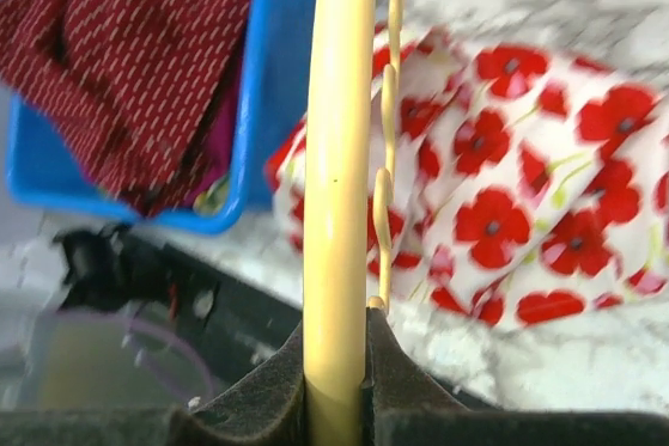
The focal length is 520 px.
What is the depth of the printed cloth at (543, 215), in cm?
42.5
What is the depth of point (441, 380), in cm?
48.9
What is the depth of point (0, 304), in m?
0.497
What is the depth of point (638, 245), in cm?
38.9
